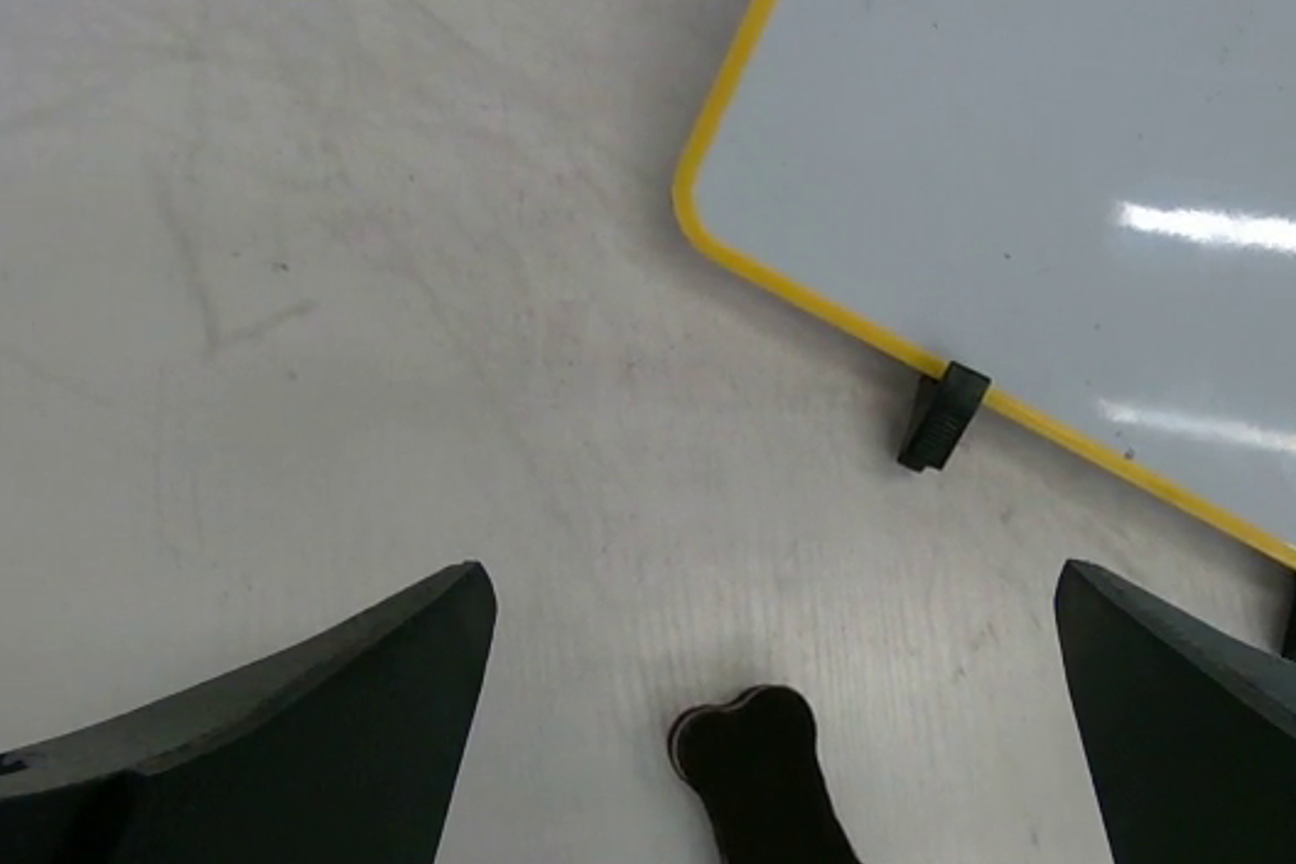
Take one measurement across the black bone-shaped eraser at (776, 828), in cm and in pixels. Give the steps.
Actual size ≈ 3.2 cm
Endpoints: (719, 849), (832, 808)
Size in pixels = sqrt((832 - 719)^2 + (849 - 808)^2) = 120 px
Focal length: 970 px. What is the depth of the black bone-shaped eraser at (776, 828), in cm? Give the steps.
Depth = focal length * actual size / size in pixels = 970 * 3.2 / 120 = 25.9 cm
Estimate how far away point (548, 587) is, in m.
0.275
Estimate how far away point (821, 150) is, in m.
0.267
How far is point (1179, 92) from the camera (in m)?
0.242
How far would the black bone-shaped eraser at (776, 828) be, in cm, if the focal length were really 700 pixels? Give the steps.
Depth = focal length * actual size / size in pixels = 700 * 3.2 / 120 = 18.7 cm
